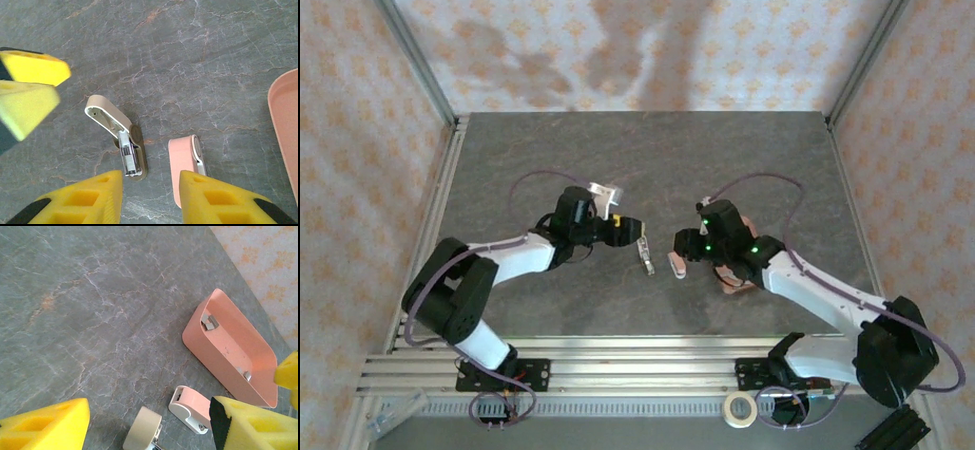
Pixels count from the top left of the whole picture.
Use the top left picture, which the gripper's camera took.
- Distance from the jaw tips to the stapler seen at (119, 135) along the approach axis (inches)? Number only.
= 4.5
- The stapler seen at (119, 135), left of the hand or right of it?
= left
